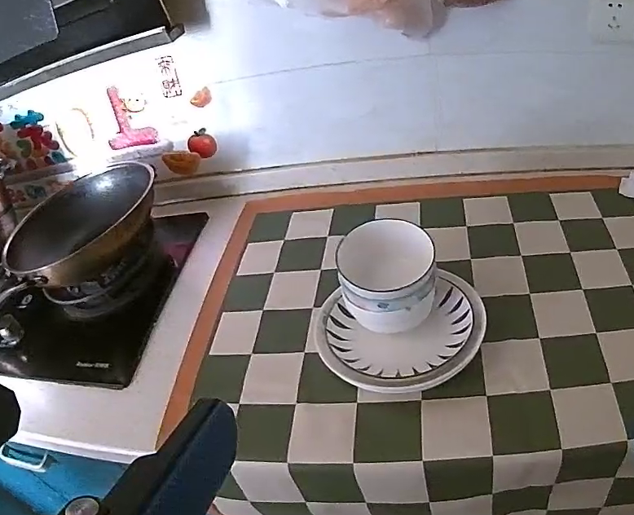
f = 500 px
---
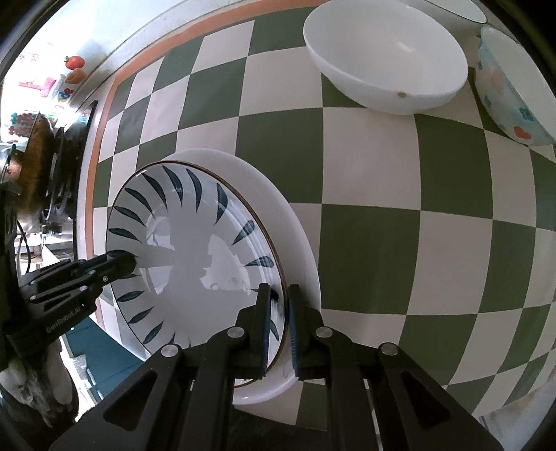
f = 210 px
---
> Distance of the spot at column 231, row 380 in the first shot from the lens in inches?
25 inches
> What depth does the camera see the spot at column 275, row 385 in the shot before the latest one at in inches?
24 inches
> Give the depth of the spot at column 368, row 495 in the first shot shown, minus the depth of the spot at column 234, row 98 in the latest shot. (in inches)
14 inches
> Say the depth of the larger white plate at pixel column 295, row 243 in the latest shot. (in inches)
4 inches
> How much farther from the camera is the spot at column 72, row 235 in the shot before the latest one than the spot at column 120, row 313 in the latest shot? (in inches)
24 inches
